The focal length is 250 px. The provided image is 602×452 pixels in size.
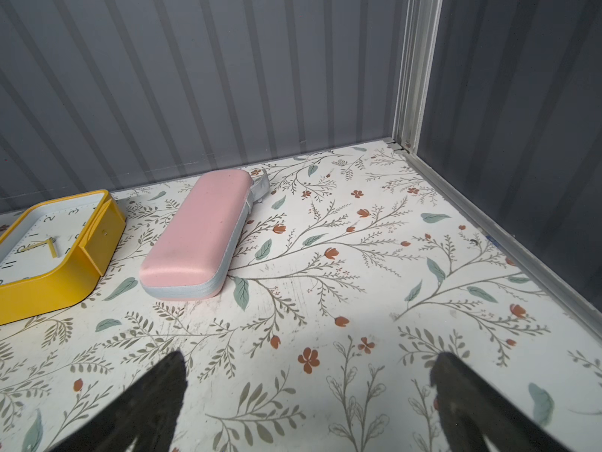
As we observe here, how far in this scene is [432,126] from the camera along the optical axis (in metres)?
0.42

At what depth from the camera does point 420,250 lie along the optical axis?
0.27 metres

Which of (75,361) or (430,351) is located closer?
(430,351)

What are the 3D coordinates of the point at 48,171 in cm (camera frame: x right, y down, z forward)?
(-40.1, -8.2, 42.2)

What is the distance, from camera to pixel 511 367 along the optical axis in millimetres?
179

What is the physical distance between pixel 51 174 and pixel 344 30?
1.672ft

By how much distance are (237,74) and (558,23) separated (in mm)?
374

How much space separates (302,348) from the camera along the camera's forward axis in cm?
20.8

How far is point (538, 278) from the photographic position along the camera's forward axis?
0.23 m

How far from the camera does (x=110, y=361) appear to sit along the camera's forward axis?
21.7 centimetres

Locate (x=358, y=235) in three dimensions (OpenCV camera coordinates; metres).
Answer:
(0.068, 0.010, 0.296)

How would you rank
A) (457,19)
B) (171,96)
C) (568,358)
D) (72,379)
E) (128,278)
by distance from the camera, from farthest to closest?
(171,96), (457,19), (128,278), (72,379), (568,358)

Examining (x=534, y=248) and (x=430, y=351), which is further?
(x=534, y=248)

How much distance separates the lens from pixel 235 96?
404mm

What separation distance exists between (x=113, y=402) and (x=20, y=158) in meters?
0.52

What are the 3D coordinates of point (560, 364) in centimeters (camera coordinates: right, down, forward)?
(18.9, 9.3, 17.6)

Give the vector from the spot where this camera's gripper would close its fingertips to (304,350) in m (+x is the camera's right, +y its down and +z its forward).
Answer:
(-0.002, 0.045, 0.110)

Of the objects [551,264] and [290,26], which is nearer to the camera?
[551,264]

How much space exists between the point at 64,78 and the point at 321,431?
1.613ft

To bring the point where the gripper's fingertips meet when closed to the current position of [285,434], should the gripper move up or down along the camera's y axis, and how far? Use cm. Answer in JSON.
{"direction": "down", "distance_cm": 7.7}

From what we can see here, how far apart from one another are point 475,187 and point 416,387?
0.955 feet

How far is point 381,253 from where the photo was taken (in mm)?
272

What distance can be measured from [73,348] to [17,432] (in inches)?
2.16

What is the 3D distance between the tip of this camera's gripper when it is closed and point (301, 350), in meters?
0.12

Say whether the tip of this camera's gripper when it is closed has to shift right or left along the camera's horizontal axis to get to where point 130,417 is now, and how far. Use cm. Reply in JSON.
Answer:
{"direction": "left", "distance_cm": 5.1}

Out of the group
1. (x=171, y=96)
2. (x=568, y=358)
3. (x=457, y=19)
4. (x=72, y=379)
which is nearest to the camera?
(x=568, y=358)

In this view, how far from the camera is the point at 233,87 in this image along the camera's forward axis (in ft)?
1.30
